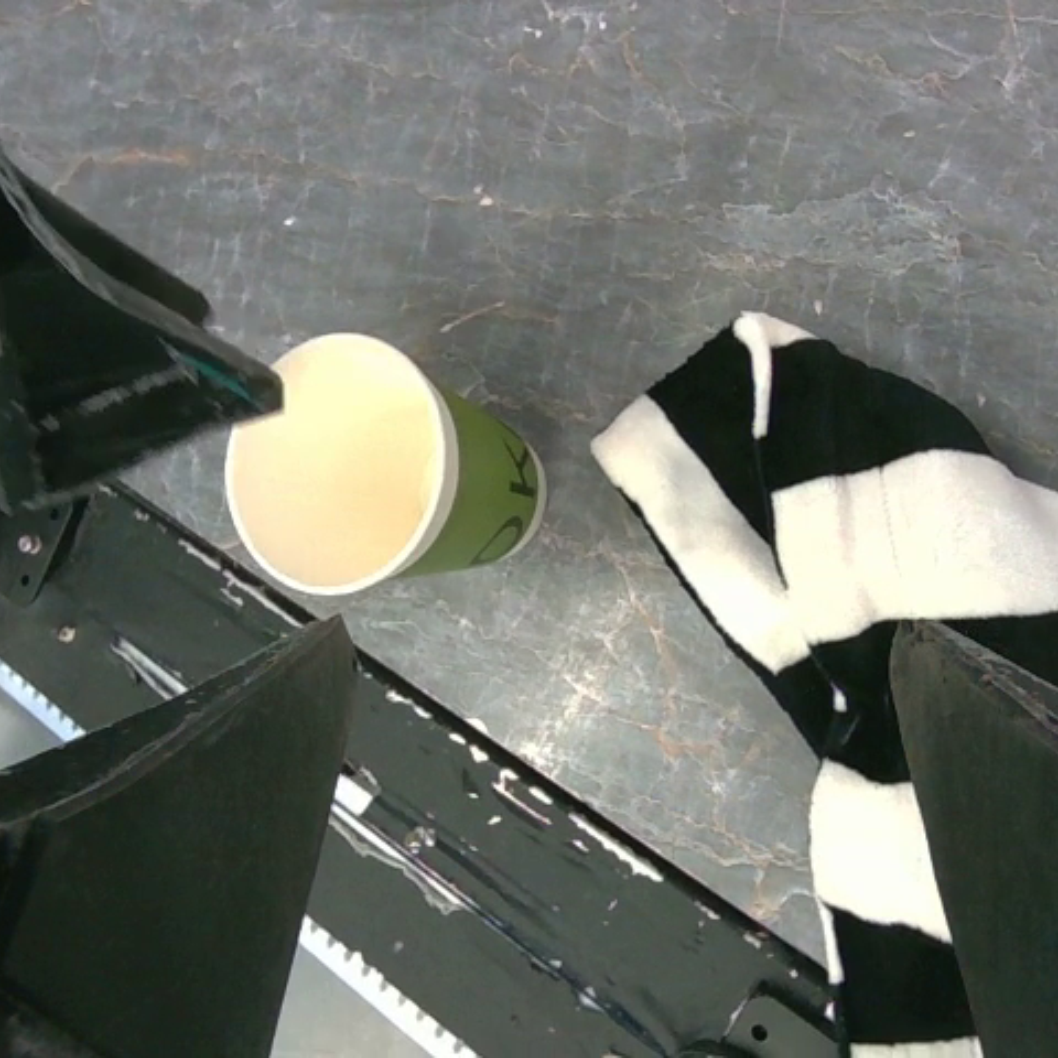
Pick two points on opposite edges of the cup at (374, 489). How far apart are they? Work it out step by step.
Real size ≈ 8.2 cm
Edge pixels: (305, 591), (444, 390)
Size in pixels = sqrt((444 - 305)^2 + (591 - 390)^2) = 244 px
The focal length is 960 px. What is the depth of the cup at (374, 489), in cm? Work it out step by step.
Distance from the camera = focal length * real size / size in pixels = 960 * 8.2 / 244 = 32.3 cm
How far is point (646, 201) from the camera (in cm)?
40.8
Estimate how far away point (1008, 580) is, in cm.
30.4
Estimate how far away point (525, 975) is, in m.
0.400
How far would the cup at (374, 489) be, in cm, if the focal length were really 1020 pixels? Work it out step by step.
Distance from the camera = focal length * real size / size in pixels = 1020 * 8.2 / 244 = 34.3 cm
